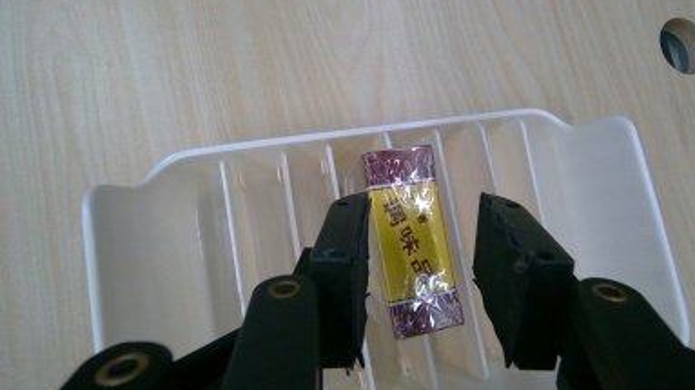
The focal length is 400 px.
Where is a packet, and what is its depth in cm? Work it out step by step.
Position in the image: (400, 171)
Opposite edges: (393, 149), (428, 333)
Size in pixels = √((428 − 393)² + (333 − 149)²) = 187 px
Actual size ≈ 5.8 cm
Depth = focal length × actual size / size in pixels = 400 × 5.8 / 187 = 12.4 cm
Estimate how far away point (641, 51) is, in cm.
31.4
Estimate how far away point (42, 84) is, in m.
0.221
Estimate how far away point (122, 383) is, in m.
0.051
